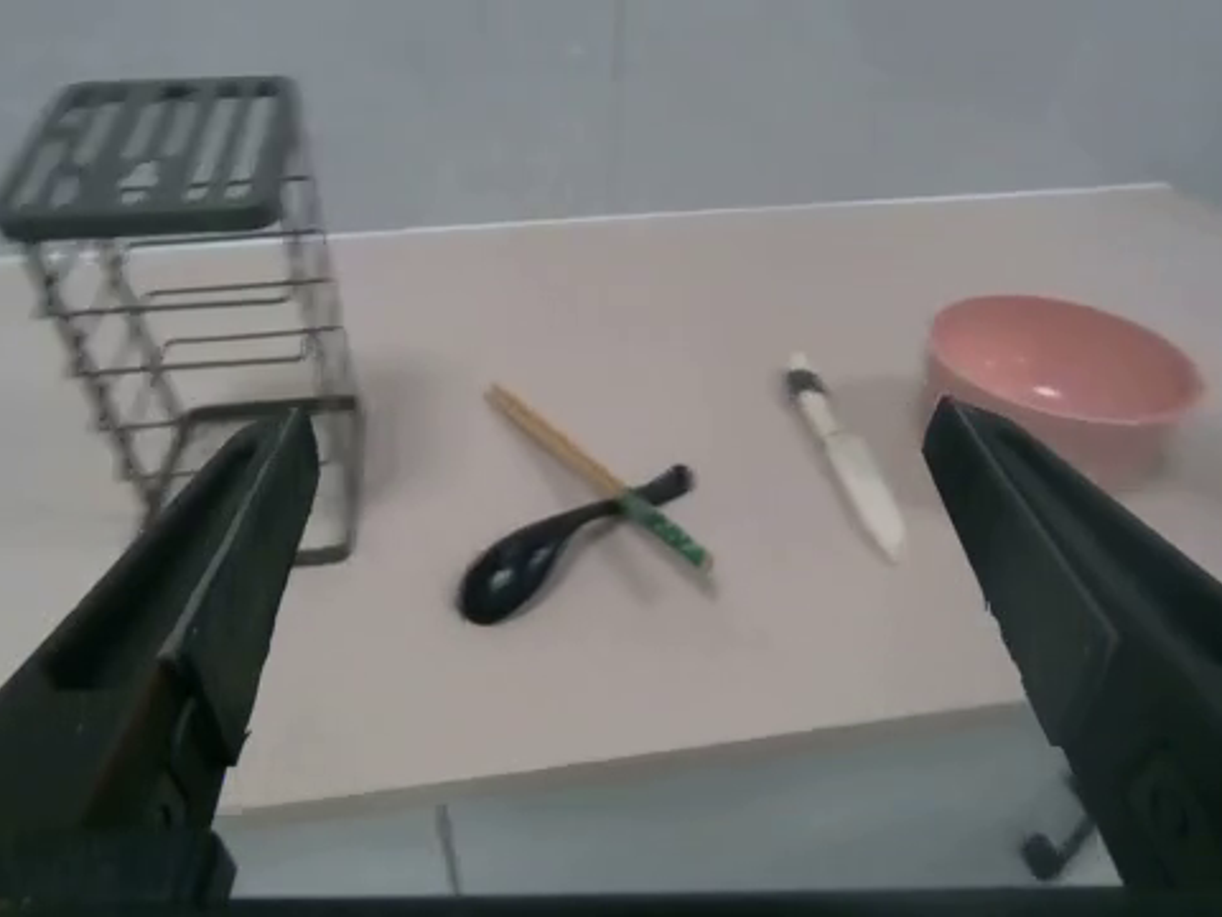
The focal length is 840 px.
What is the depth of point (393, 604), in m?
0.42
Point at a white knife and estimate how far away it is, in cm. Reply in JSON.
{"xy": [849, 454], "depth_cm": 51.9}
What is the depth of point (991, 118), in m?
0.85
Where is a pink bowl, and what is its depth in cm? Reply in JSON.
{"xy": [1039, 357], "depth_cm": 55.5}
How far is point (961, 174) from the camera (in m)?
0.89
